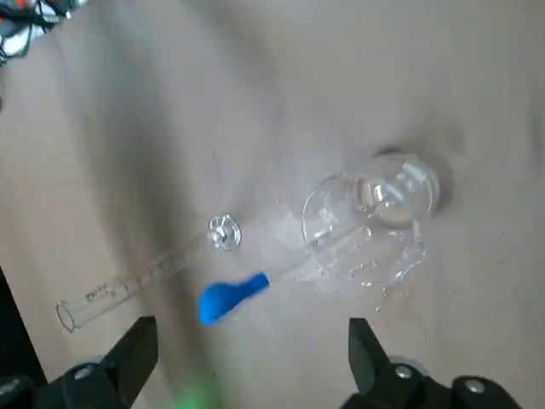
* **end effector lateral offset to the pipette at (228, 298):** 30mm left.
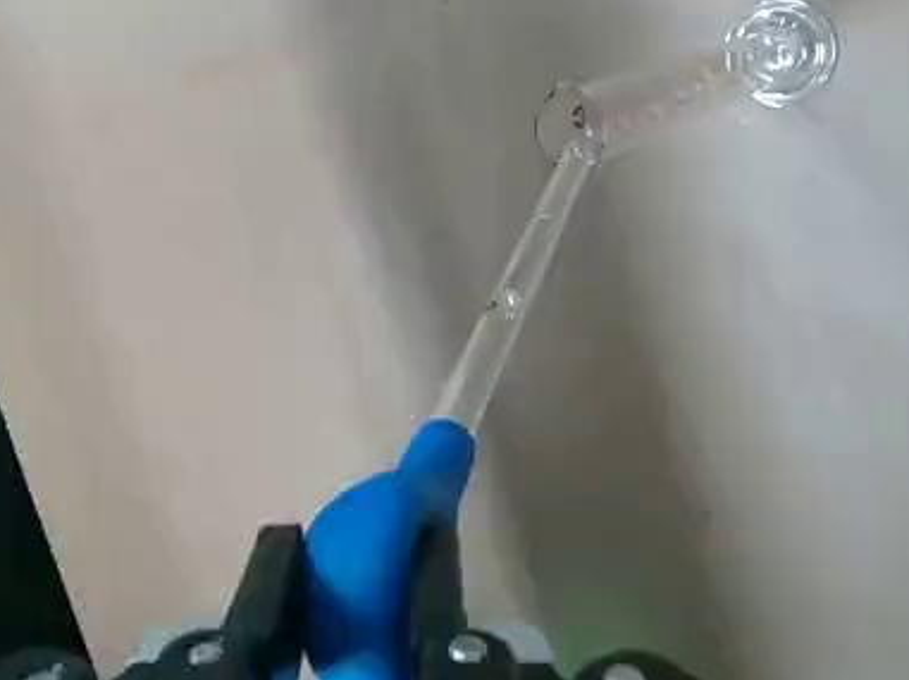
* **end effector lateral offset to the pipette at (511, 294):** 34mm right.
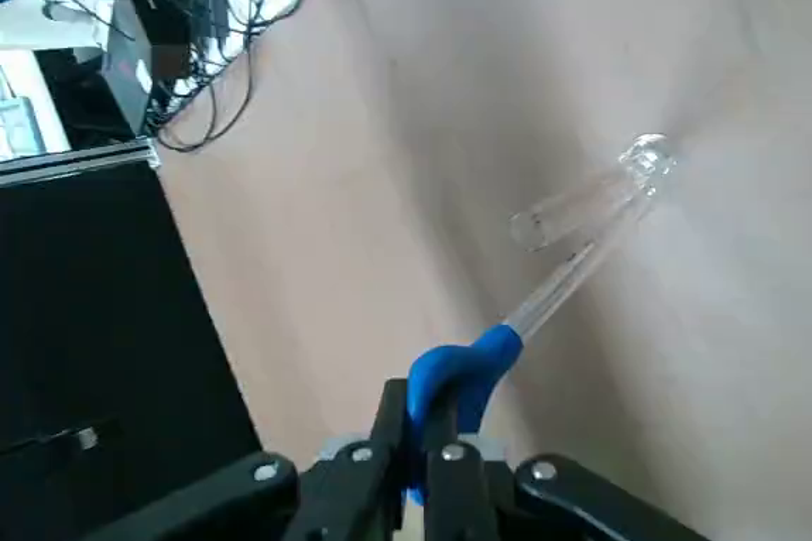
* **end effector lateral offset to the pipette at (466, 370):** 12mm right.
